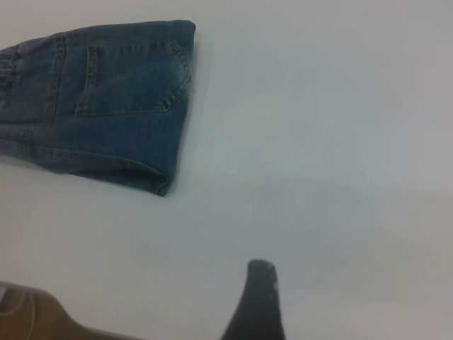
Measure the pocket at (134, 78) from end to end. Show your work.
Physical size: about 13.6 cm
Opposite edges: (85, 82), (189, 74)
Size in pixels = sqrt((189 - 85)^2 + (82 - 74)^2) = 104 px
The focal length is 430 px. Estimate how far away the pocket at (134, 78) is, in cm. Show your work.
Distance = focal length * physical size / size in pixels = 430 * 13.6 / 104 = 56.2 cm
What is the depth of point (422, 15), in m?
0.59
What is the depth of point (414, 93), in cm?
52.7
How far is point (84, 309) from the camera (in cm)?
42.6
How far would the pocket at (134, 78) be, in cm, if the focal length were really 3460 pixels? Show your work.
Distance = focal length * physical size / size in pixels = 3460 * 13.6 / 104 = 452.5 cm
